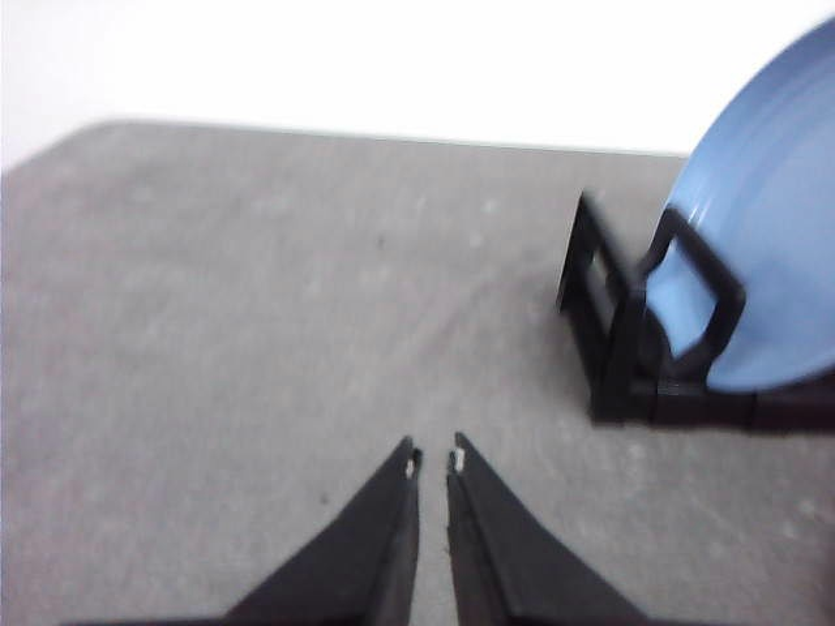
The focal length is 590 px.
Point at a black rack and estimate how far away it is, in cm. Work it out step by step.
Location: (639, 384)
Edges: (692, 425), (703, 240)
Size in pixels = √((703 − 692)² + (425 − 240)²) = 185 px
Actual size ≈ 9.8 cm
Depth = focal length × actual size / size in pixels = 590 × 9.8 / 185 = 31.3 cm
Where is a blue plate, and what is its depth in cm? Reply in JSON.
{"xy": [754, 185], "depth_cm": 36.0}
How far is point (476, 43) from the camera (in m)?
0.660
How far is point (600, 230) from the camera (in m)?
0.321
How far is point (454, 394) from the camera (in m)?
0.321
